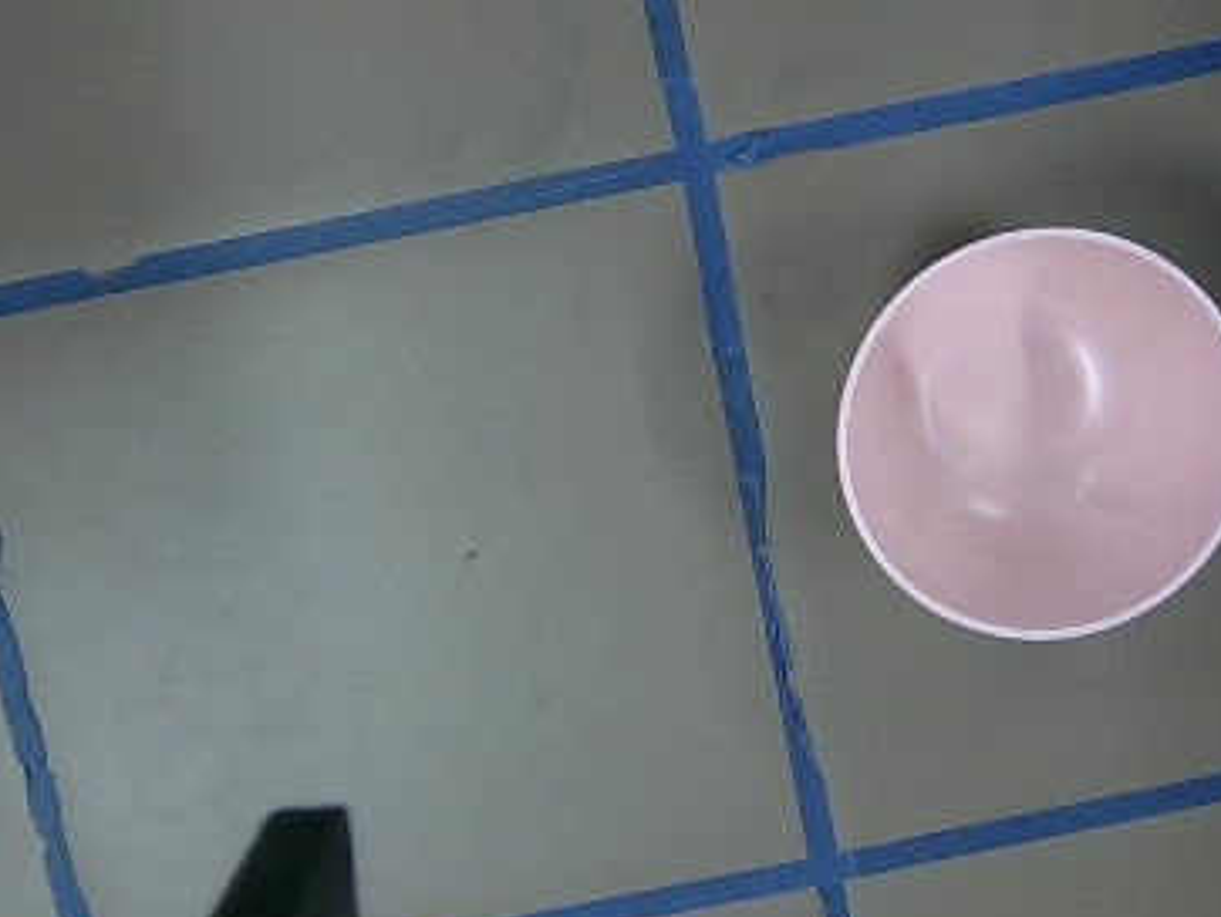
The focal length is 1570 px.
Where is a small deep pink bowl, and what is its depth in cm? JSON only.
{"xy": [1047, 402], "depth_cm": 49.1}
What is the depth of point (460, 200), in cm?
47.7
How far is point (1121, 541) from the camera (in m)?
0.471
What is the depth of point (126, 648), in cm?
49.3
